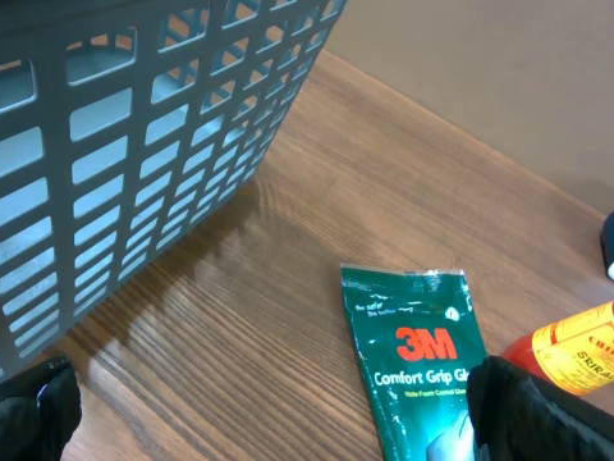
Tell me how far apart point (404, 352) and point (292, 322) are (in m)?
0.10

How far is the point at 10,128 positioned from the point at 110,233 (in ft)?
0.36

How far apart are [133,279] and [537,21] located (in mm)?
589

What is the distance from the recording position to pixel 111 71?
0.440ft

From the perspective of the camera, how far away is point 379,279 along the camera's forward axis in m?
0.40

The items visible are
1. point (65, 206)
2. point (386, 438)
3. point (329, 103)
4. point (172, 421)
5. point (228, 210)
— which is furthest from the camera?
point (329, 103)

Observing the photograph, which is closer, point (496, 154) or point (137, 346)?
point (137, 346)

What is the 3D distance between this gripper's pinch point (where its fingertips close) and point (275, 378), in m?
0.24

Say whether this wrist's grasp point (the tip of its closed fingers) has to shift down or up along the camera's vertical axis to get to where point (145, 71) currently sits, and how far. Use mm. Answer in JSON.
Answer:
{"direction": "up", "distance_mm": 93}

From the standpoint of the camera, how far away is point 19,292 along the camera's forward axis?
18.0 cm

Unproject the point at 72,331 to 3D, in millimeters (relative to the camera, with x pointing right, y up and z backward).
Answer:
(-171, -73, -290)

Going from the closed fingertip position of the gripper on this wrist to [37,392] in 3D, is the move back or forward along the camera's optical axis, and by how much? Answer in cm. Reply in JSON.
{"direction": "back", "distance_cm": 1.7}

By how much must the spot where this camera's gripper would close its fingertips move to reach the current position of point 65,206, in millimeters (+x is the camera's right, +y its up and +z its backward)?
(-93, 44, -71)

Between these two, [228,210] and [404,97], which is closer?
[228,210]

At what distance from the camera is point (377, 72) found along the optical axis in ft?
2.26

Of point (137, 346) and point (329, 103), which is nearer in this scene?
point (137, 346)

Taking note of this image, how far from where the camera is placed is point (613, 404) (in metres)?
0.43

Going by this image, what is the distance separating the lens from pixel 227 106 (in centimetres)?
23.3

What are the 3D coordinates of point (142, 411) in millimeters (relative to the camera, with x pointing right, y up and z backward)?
(-113, -124, -276)

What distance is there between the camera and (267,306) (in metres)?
0.36

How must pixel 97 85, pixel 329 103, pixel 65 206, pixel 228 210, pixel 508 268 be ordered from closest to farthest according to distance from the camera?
pixel 97 85
pixel 65 206
pixel 228 210
pixel 508 268
pixel 329 103

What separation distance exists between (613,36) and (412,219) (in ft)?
1.14

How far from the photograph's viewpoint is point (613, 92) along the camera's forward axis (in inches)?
22.64

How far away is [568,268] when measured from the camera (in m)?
0.55

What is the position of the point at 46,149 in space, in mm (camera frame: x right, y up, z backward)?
(-87, 27, -132)

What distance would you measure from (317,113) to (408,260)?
242mm

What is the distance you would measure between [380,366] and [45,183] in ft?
0.94
